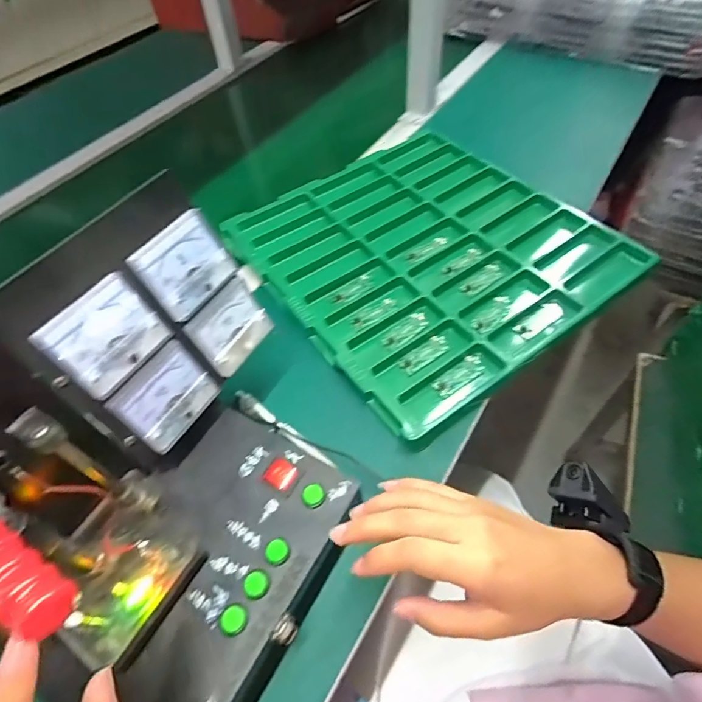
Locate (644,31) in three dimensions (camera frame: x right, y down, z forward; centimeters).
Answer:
(53.0, -57.7, 79.9)

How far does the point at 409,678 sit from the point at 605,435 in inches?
28.51

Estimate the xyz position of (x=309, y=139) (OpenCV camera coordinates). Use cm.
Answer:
(-9.7, -50.1, 104.9)

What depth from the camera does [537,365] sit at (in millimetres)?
1245

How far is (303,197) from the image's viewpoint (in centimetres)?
61.8

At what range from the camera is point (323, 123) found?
3.396 feet

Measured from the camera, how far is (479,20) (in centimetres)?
101.2

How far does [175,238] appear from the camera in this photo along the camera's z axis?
1.073ft

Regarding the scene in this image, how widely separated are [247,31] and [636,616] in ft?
3.969

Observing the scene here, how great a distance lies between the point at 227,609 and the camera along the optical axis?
291 mm

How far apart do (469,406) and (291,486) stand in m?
0.191

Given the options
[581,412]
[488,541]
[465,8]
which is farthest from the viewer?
[581,412]

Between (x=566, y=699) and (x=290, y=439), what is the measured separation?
1.073ft

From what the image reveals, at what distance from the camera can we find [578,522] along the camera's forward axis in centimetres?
31.1

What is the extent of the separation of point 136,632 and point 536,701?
0.338 metres

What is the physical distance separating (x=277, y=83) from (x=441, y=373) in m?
0.906

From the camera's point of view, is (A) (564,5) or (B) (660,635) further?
(A) (564,5)

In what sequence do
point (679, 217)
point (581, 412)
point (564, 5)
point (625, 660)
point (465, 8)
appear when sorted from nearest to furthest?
point (625, 660) → point (679, 217) → point (564, 5) → point (465, 8) → point (581, 412)

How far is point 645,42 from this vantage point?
31.67 inches

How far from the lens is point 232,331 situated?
376mm

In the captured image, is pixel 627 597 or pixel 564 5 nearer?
pixel 627 597

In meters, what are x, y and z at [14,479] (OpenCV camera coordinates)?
(-0.182, 0.069, 0.239)

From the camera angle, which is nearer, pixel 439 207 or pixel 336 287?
pixel 336 287
